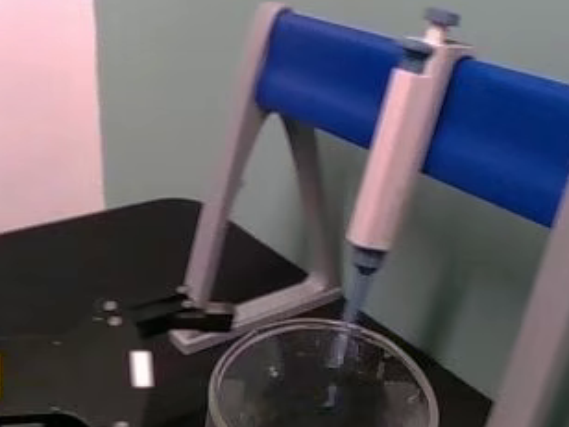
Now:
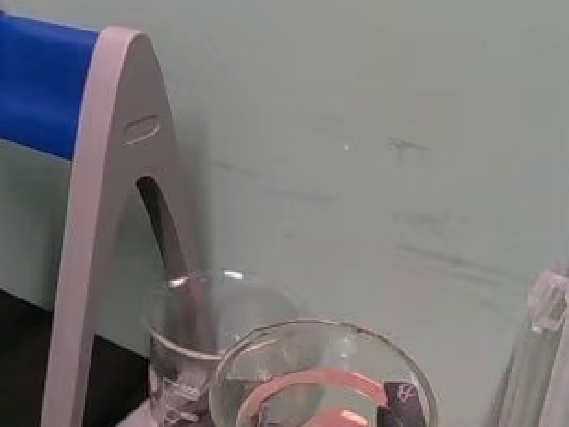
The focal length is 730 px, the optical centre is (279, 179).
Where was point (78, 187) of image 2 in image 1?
[557, 256]
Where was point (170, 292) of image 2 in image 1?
out of view
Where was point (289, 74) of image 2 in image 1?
out of view
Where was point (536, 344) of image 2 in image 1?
out of view
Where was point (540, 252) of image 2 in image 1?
out of view
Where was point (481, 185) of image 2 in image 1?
out of view
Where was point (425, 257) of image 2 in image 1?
out of view
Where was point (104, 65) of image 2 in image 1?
out of view
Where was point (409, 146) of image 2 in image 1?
out of view
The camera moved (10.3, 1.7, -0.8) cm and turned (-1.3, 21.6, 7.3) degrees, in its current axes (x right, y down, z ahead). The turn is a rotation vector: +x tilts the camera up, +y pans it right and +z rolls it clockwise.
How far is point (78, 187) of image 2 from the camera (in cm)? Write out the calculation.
Same point in image 1: (557, 256)
Lens distortion: small
Corrected for the turn = (557, 256) rotated by (1.3, -21.6, -7.3) degrees = (276, 218)
Shift in x = 276 - 78 = 198 px
Pixels from centre = 276 - 279 = -3 px
Depth = (focal length · move right - pixels from centre · move ahead) / shift = (730 · 10.3 - (-3) · (-0.8)) / 198 = (7519 - 2.4) / 198 = 7516.6 / 198 = 38.0 cm
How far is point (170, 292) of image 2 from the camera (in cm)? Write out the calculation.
Same point in image 1: out of view, so can't triangulate
Depth by eye ≈ 44.5 cm
